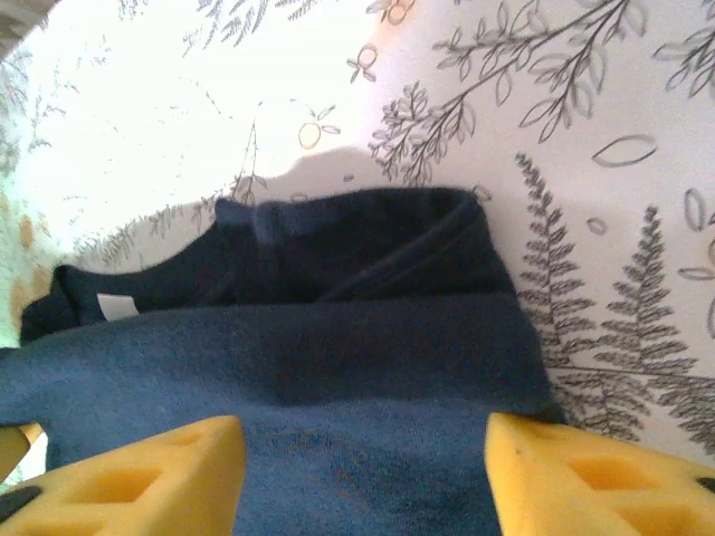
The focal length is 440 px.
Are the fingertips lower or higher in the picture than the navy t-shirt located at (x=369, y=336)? lower
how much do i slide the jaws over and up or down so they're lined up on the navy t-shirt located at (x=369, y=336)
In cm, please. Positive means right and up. 0.1, 0.7
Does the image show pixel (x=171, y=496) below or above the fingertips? below
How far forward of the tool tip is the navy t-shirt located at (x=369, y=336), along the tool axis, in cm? 2.6
